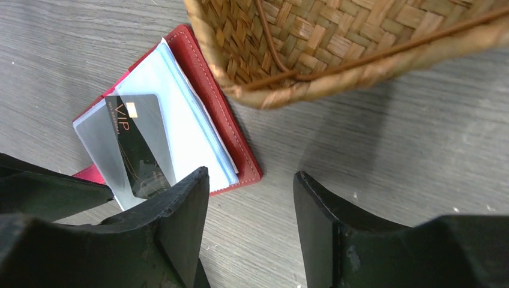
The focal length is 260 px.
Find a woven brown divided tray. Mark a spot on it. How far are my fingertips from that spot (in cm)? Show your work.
Where the fingertips would meet: at (250, 174), depth ≈ 14.9 cm
Woven brown divided tray: at (292, 50), depth ≈ 12.8 cm
Forward = object depth − fingertip depth = 12.8 − 14.9 = -2.1 cm
Right of the fingertips ≈ 2.1 cm
Down from the fingertips ≈ -6.3 cm
Straight-line distance = √(forward² + right² + down²) = √((-2.1)² + 2.1² + (-6.3)²) = 7.0 cm
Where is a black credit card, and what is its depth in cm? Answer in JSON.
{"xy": [133, 109], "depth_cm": 18.2}
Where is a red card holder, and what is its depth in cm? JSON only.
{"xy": [180, 39], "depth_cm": 15.3}
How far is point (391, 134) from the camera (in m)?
0.12
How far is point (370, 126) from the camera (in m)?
0.13
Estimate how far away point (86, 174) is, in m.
0.24
